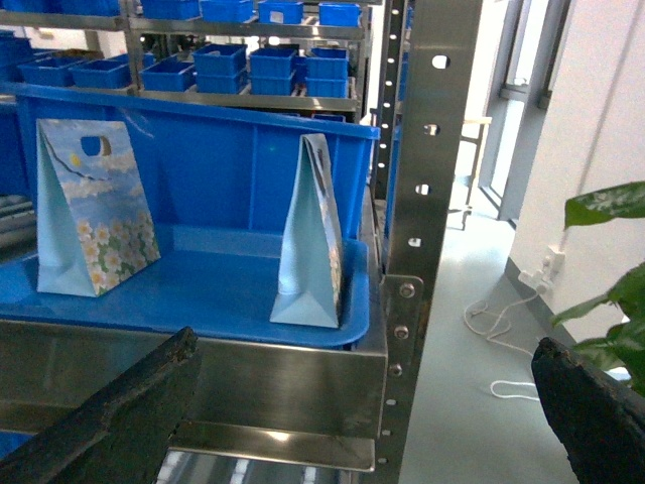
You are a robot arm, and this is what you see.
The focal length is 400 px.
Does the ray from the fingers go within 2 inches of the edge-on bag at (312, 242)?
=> no
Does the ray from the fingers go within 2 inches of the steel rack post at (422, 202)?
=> no
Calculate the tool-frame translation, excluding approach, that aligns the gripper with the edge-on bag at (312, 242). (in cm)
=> left by 2.7 centimeters / down by 8.1 centimeters
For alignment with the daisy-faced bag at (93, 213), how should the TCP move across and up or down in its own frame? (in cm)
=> left by 22.6 centimeters / down by 7.8 centimeters
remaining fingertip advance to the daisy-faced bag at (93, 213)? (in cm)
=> 24.3 centimeters
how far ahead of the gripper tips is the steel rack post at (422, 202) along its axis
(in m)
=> 0.254 meters
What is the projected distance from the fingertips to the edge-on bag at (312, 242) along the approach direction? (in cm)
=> 19.8 centimeters
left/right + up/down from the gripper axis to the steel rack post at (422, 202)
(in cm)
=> right by 6.7 centimeters / down by 7.0 centimeters
